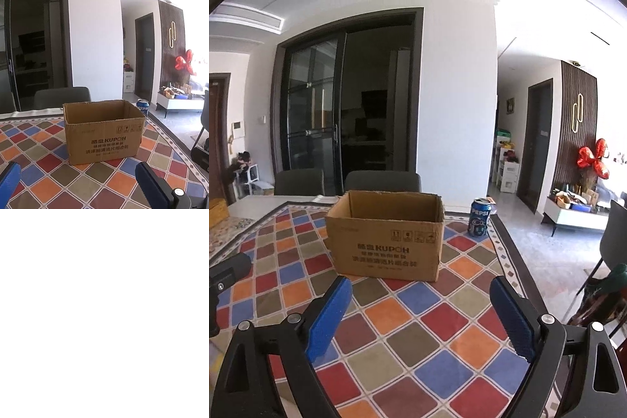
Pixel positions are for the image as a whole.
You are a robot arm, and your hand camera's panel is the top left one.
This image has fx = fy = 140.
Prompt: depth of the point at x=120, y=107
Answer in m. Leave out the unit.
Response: 0.524

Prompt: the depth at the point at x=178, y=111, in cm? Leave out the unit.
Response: 252.9

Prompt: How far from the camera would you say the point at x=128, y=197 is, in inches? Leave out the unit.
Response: 11.6

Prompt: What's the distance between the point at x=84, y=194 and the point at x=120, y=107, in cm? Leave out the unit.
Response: 32.7

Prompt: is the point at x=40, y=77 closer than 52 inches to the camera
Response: No.

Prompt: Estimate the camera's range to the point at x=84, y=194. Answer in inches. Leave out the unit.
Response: 11.7

